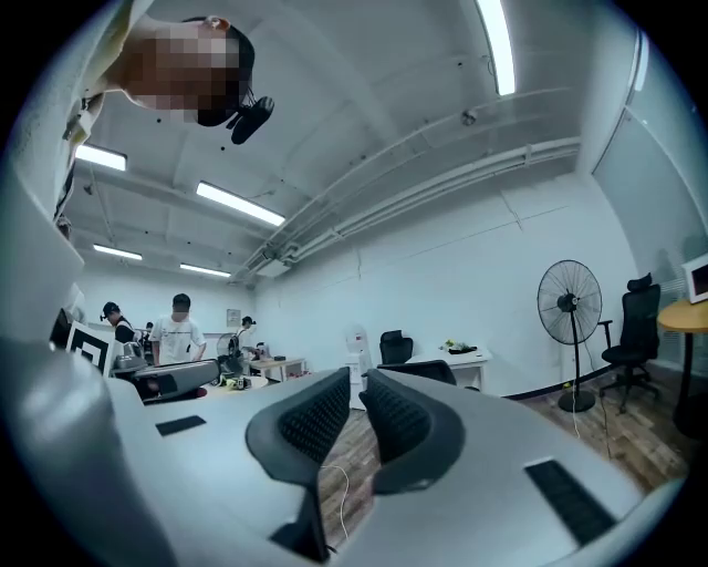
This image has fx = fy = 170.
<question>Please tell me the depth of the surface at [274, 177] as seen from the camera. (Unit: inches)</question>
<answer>99.5</answer>
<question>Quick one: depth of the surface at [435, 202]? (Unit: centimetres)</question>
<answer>252.0</answer>
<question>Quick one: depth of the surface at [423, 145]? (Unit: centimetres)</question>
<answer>225.4</answer>
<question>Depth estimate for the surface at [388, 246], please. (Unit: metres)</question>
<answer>2.888</answer>
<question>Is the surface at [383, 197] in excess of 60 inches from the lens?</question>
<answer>yes</answer>
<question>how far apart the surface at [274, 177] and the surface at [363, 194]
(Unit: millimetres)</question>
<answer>1710</answer>
